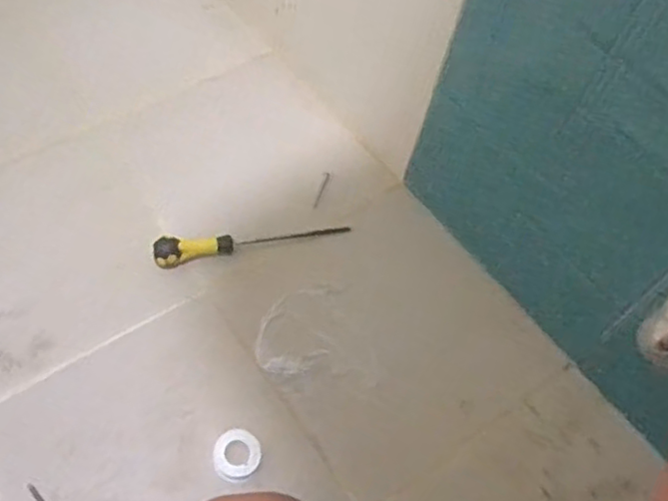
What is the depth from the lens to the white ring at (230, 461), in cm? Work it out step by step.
Opposite edges: (237, 428), (237, 482)
Real size across the line of sight ≈ 5.5 cm
Size in the image = 482 − 428 = 54 px
Focal length ≈ 680 px
Depth = focal length × real size / size in the image = 680 × 5.5 / 54 = 69.3 cm
